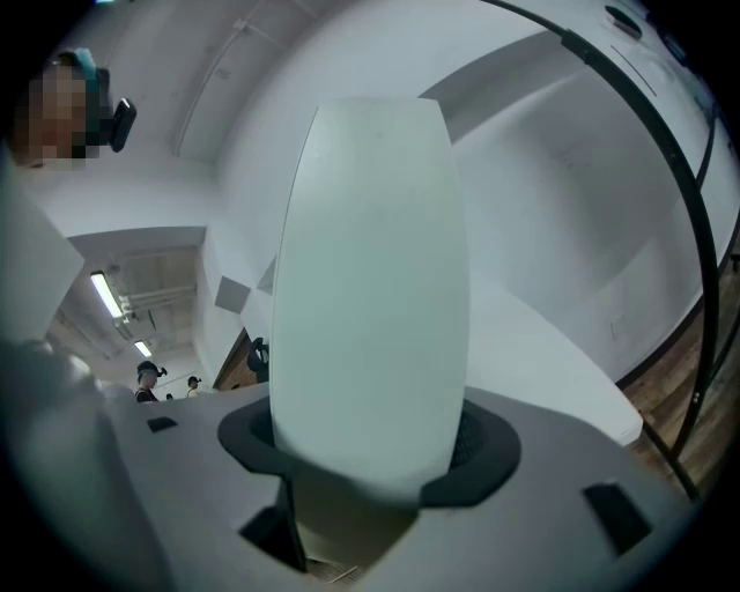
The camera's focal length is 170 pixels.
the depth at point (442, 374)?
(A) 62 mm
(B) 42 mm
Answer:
A
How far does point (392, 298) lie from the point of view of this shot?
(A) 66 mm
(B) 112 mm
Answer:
A
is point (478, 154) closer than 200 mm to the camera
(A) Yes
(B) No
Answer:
B
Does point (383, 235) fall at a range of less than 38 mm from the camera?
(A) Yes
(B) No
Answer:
B
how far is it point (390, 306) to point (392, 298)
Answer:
3 mm
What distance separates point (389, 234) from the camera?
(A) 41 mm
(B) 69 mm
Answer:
B
